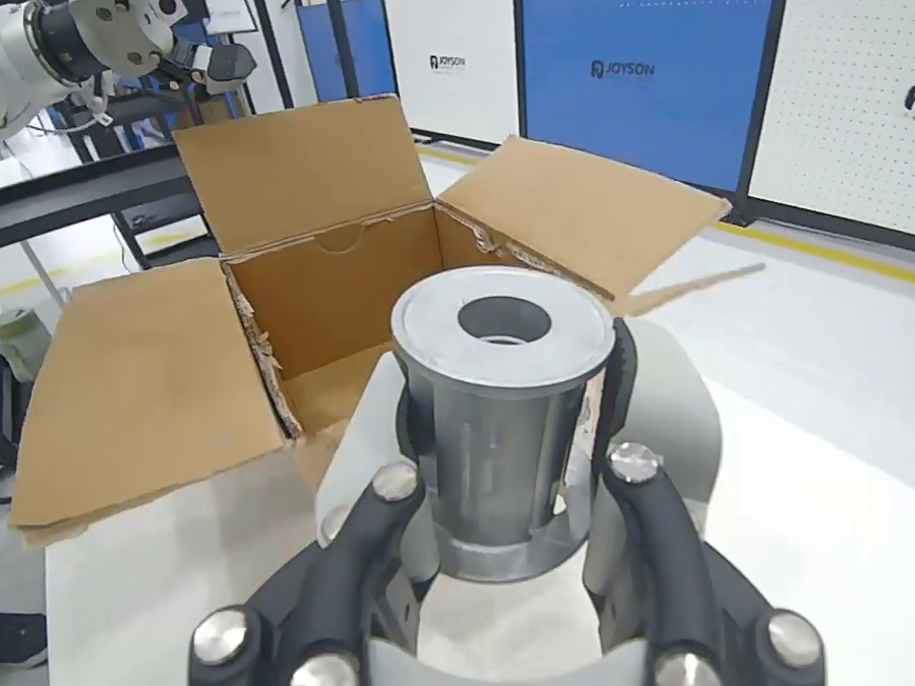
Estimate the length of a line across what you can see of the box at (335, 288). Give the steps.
Real size ≈ 48.2 cm
Edges: (51, 348), (726, 207)
Apparent size = √((726 − 51)² + (348 − 207)²) = 690 px
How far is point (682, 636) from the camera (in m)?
0.062
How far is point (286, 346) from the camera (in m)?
0.517
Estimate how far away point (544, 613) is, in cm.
32.3
